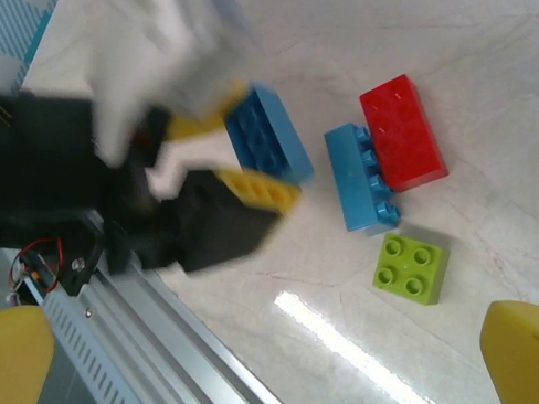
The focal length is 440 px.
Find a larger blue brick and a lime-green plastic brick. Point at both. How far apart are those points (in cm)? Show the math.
Larger blue brick: pixel (266, 141), depth ≈ 23.4 cm
Lime-green plastic brick: pixel (411, 266), depth ≈ 23.3 cm
Gap in the image plane ≈ 10.3 cm
Depth gap = 23.4 - 23.3 = 0.1 cm
Total distance = sqrt(gap in the image plane^2 + depth gap^2) = sqrt(10.3^2 + 0.1^2) = 10.3 cm
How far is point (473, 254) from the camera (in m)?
0.23
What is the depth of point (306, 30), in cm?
33.9
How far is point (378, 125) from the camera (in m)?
0.26
